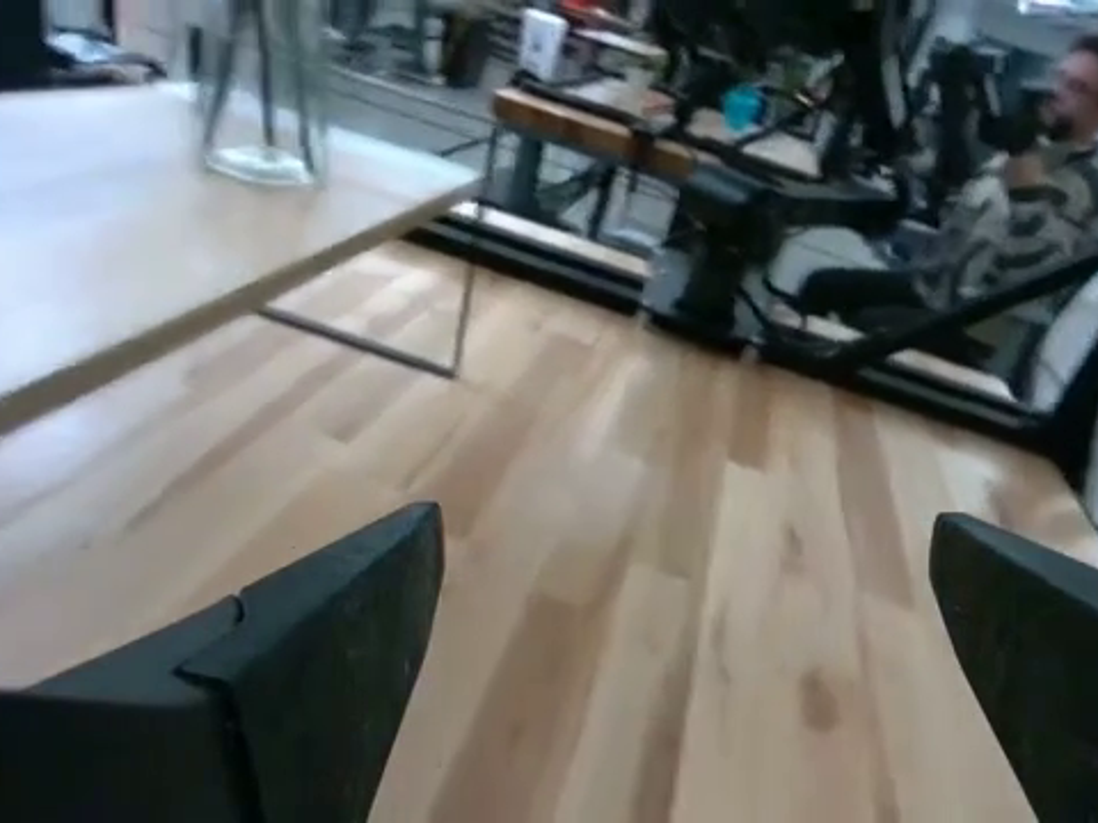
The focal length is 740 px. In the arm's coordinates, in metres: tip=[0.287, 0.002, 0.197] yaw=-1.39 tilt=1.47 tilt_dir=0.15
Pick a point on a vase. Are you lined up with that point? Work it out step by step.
Vase: at (261, 56)
Spot straight below the gripper: below the image
Offset right in the image ~ -0.186 m
Offset up in the image ~ 0.277 m
Image right, in the arm's axes = (cos(yaw), sin(yaw)) = (cos(-1.39), sin(-1.39)) = (0.180, -0.984)
Image up, in the arm's axes = (-sin(yaw), cos(yaw)) = (0.984, 0.180)
Move = offset right * image right + offset up * image up = -0.186 * (0.180, -0.984) + 0.277 * (0.984, 0.180) = (0.239, 0.233) m
Target = tip + move = (0.287, 0.002) + (0.239, 0.233) = (0.526, 0.235) m
Length of the move = sqrt(0.239**2 + 0.233**2) = 0.334 m
Lined up (within 0.02 m)? 0.334 >= 0.02, so no
